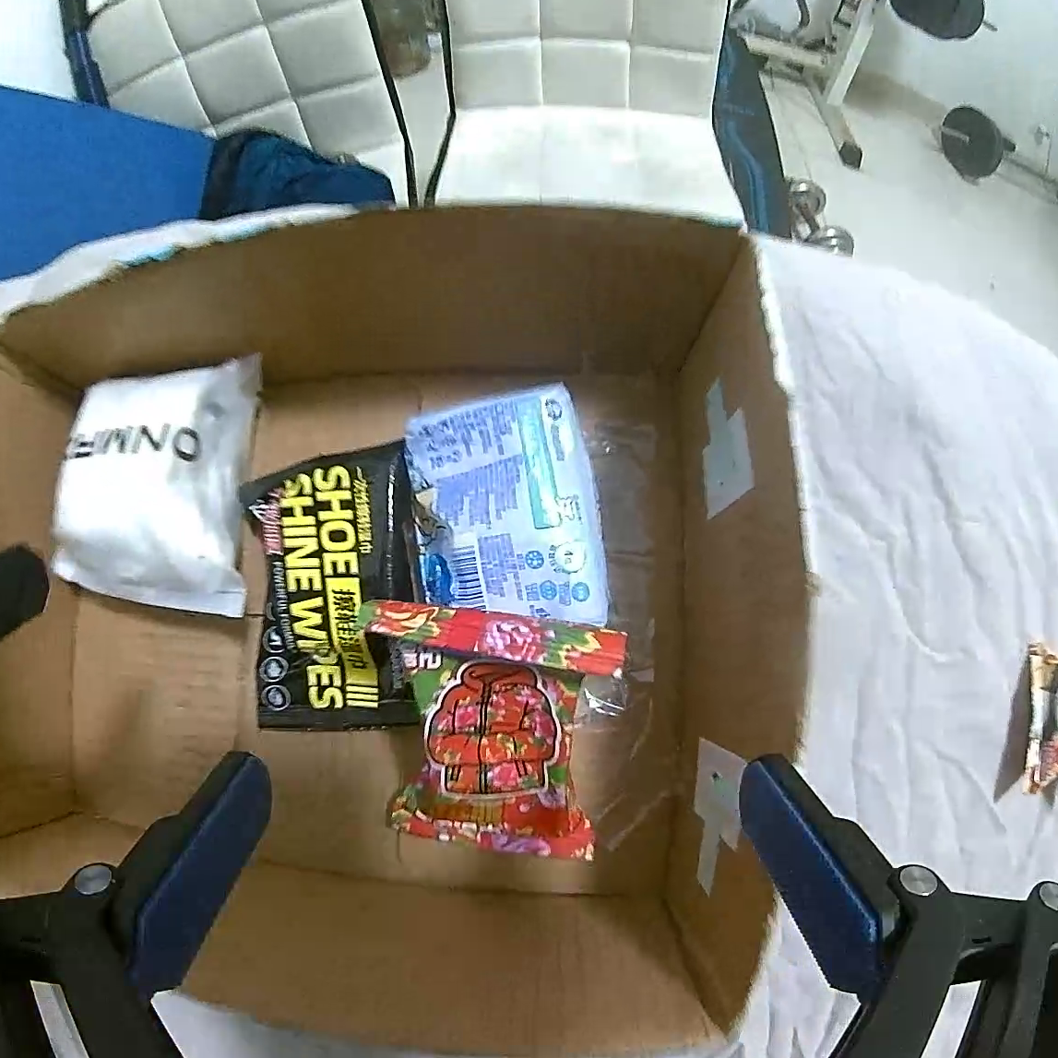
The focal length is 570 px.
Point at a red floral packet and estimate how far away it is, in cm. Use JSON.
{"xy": [497, 753], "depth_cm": 19.6}
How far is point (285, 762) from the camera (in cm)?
24.2
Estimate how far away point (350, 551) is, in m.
0.23
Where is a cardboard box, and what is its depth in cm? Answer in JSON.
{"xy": [739, 483], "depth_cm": 17.6}
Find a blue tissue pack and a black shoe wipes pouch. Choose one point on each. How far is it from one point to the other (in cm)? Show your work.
Blue tissue pack: pixel (507, 513), depth ≈ 20.5 cm
Black shoe wipes pouch: pixel (322, 596), depth ≈ 23.2 cm
Difference across the image ≈ 8.3 cm
Depth difference = 23.2 - 20.5 = 2.7 cm
Straight-line distance = sqrt(difference across the image^2 + depth difference^2) = sqrt(8.3^2 + 2.7^2) = 8.7 cm
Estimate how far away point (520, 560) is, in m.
0.20
